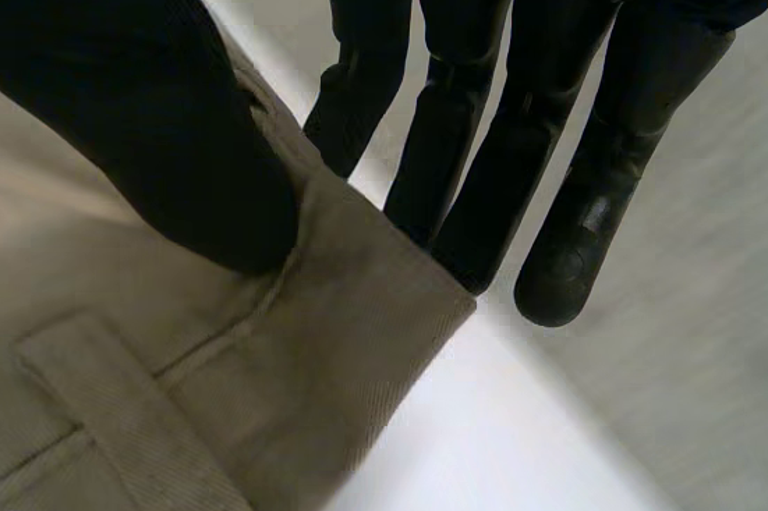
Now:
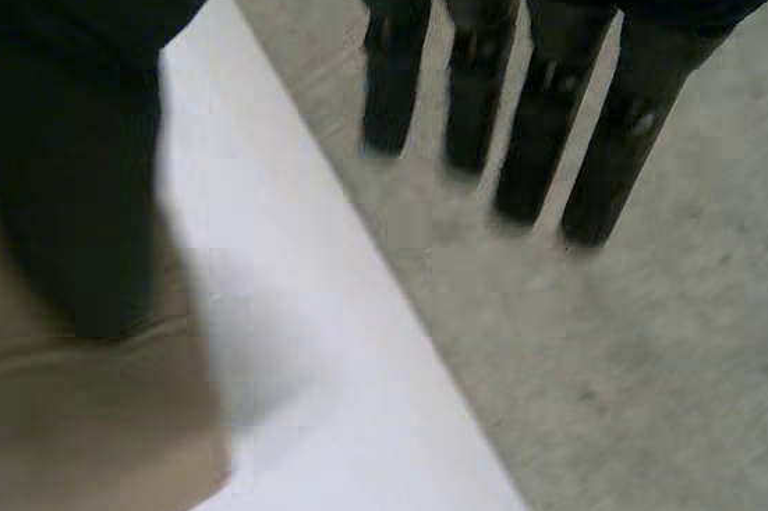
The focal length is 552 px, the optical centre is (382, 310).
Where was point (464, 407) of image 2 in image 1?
[652, 490]
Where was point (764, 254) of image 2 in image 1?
out of view
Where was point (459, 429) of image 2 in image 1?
out of view
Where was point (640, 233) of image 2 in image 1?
out of view
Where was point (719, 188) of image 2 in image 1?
out of view
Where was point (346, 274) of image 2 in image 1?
[507, 382]
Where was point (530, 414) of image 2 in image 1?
[729, 491]
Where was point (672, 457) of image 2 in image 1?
out of view
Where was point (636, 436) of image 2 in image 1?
out of view
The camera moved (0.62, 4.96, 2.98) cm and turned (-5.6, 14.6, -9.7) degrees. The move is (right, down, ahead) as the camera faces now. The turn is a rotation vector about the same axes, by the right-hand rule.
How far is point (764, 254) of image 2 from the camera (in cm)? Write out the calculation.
In image 1: out of view, so can't triangulate
Depth ≈ 45.4 cm
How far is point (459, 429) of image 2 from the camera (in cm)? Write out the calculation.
In image 1: out of view, so can't triangulate
Depth ≈ 49.0 cm
